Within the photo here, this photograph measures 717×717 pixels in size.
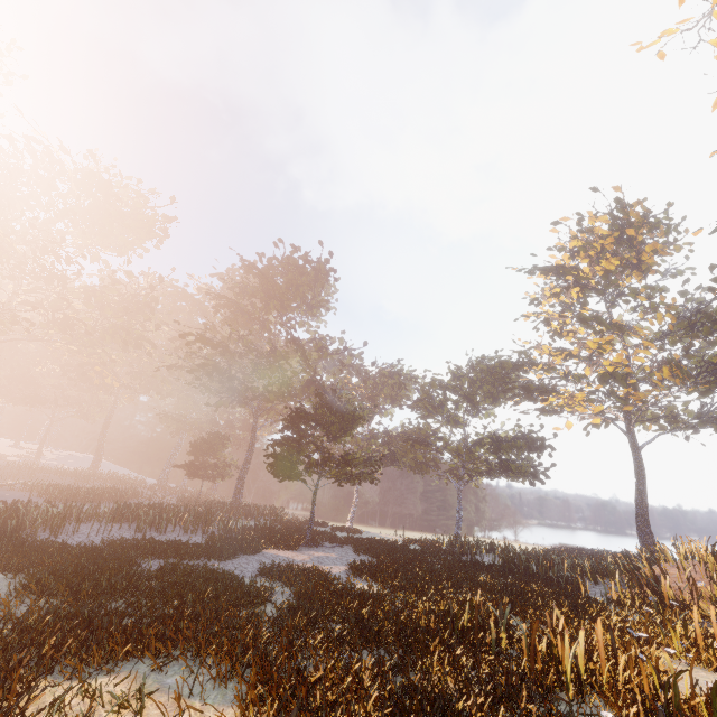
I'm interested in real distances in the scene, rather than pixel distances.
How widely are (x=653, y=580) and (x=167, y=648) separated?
60.2 feet

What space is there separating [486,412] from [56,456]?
7761cm

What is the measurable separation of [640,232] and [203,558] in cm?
4141

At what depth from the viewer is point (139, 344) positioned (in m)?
40.1

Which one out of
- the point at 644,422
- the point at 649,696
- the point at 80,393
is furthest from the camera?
the point at 80,393

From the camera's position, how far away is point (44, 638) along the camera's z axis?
19.8ft

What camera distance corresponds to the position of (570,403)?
1215 inches

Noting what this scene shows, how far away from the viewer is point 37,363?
166ft

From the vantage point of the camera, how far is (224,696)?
5.46 meters

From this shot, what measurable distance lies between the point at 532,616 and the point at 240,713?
890 centimetres

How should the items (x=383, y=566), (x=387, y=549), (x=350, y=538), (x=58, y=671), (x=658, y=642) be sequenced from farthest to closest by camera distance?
(x=350, y=538) > (x=387, y=549) > (x=383, y=566) > (x=658, y=642) > (x=58, y=671)

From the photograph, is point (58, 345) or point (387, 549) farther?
point (58, 345)

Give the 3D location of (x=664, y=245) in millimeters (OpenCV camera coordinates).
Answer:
(27804, -10217, 32531)

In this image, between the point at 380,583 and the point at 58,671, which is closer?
the point at 58,671

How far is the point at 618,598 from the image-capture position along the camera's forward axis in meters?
14.2

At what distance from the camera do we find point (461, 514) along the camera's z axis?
35750 millimetres

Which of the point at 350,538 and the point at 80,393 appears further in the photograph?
the point at 80,393

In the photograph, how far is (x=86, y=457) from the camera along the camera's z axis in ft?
245

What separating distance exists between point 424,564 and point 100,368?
165 feet

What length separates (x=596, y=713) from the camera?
6.13 m

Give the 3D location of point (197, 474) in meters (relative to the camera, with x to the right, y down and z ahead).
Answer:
(-16.62, 11.99, 37.06)

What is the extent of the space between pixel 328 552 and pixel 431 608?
9.56m

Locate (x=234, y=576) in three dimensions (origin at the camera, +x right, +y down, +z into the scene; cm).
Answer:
(-399, 702, 1155)
